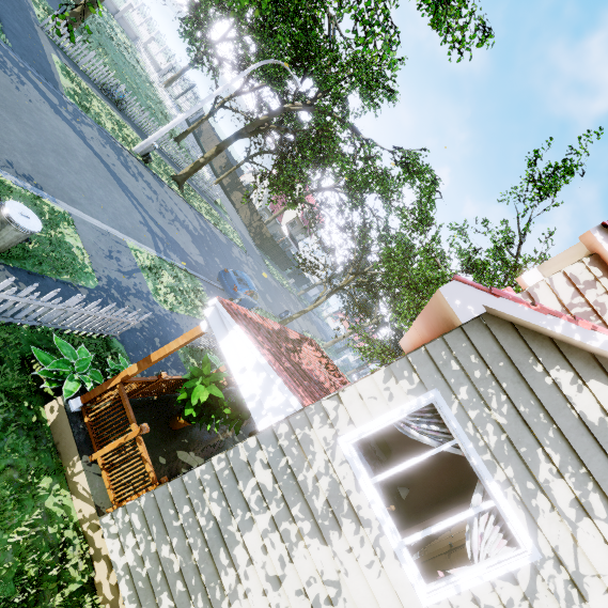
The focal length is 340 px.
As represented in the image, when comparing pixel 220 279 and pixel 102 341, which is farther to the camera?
pixel 220 279

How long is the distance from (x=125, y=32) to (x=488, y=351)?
150ft

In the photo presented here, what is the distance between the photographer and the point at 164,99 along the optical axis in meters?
34.6

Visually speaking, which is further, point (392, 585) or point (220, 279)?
point (220, 279)

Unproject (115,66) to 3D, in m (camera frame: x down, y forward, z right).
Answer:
(-15.81, 22.82, -12.62)

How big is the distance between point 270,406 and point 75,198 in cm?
960

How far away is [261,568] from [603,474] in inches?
160

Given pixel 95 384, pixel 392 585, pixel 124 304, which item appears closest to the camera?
pixel 392 585

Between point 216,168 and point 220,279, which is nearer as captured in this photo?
point 220,279

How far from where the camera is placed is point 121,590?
4544 millimetres

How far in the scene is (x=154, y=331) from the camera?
988 centimetres

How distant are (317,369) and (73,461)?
499 cm

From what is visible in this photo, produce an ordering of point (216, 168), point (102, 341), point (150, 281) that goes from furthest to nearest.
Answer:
point (216, 168), point (150, 281), point (102, 341)

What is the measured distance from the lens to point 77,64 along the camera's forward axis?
53.5ft

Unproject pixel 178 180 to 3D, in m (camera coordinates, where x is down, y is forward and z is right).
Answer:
(-7.83, 21.62, -7.98)

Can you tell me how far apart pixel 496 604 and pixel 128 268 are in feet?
36.5

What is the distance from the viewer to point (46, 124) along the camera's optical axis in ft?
35.6

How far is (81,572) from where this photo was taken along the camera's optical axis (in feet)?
14.9

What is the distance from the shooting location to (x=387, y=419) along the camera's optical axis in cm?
426

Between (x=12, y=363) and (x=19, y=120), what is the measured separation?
27.1 ft

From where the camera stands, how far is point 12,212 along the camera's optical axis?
591 centimetres

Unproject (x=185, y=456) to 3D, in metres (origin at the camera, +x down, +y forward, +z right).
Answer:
(3.38, 7.35, -2.63)

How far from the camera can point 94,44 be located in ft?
66.2
